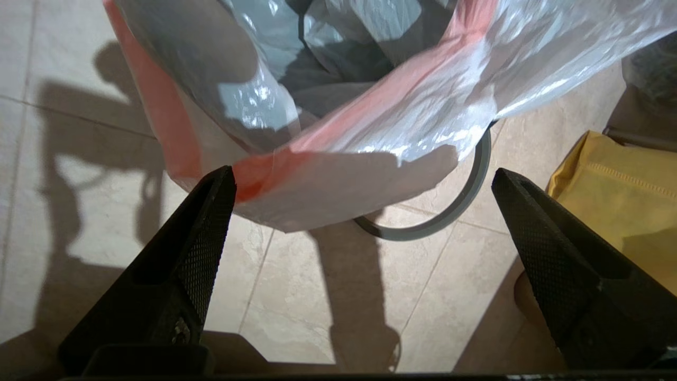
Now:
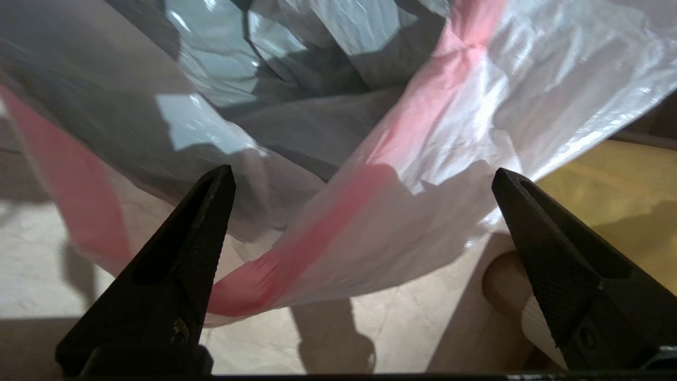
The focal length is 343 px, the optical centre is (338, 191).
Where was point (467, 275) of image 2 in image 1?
[498, 280]
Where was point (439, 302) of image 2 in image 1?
[468, 304]
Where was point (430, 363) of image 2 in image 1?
[456, 365]
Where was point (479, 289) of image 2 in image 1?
[511, 296]
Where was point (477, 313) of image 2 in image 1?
[508, 321]
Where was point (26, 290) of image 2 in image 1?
[109, 242]
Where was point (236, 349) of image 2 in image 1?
[270, 320]
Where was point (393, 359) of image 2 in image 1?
[418, 356]
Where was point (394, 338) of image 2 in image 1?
[420, 334]
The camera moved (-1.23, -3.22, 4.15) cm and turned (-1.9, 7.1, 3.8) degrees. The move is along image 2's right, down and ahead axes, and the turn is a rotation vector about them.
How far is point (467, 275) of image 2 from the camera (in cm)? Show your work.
Match in image 1: (498, 280)
Lens distortion: small
Corrected for the turn = (498, 280) rotated by (1.9, -7.1, -3.8) degrees = (453, 255)
Shift in y = 255 - 275 = -20 px
Pixels from centre = 255 - 191 = 64 px
Depth = (focal length × move down - pixels from centre × move ahead) / shift = (343 × (-3.22) - 64 × 4.15) / (-20) = (-1104.46 - 265.6) / (-20) = -1370.06 / (-20) = 68.5 cm
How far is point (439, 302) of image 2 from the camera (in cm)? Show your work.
Match in image 1: (468, 304)
Lens distortion: small
Corrected for the turn = (468, 304) rotated by (1.9, -7.1, -3.8) degrees = (427, 280)
Shift in y = 280 - 302 = -22 px
Pixels from centre = 280 - 191 = 89 px
Depth = (focal length × move down - pixels from centre × move ahead) / shift = (343 × (-3.22) - 89 × 4.15) / (-22) = (-1104.46 - 369.35) / (-22) = -1473.81 / (-22) = 67.0 cm
